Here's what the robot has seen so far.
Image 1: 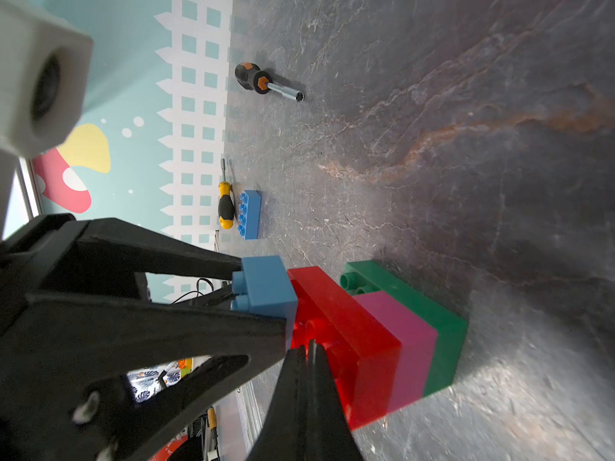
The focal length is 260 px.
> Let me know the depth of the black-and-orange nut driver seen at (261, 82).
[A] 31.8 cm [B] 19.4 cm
A
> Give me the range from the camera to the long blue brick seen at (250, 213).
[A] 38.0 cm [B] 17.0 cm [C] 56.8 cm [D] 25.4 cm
A
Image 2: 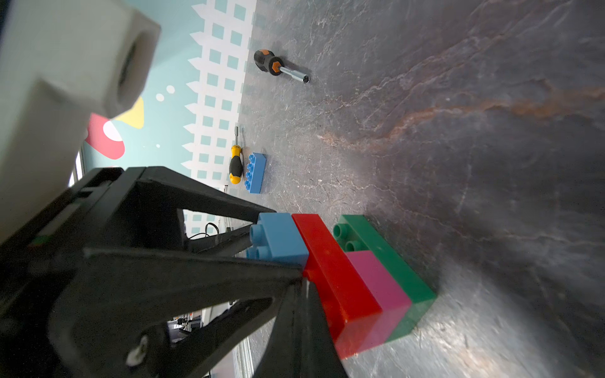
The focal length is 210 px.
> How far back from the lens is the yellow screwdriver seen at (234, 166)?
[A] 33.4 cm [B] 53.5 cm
B
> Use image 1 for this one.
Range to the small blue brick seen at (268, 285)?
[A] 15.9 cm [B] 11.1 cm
B
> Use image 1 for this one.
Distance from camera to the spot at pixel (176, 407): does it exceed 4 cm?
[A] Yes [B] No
A
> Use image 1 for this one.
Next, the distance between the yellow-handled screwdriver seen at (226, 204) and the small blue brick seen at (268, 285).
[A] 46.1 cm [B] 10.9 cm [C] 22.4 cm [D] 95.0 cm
A
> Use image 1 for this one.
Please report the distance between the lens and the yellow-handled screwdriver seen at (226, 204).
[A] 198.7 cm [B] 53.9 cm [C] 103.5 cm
B
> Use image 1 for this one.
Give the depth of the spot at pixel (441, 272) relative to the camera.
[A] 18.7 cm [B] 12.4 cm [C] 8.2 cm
B
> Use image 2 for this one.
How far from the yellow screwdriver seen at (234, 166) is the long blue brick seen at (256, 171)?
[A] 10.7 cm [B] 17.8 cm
B
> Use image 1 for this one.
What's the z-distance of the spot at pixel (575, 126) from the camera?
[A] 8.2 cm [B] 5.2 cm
A
